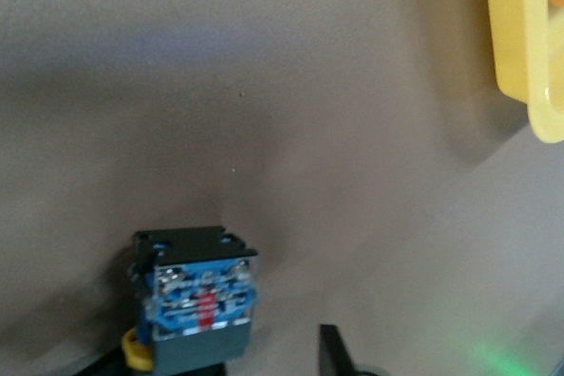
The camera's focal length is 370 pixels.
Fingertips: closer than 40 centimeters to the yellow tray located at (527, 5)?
yes
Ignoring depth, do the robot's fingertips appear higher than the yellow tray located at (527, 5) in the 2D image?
no
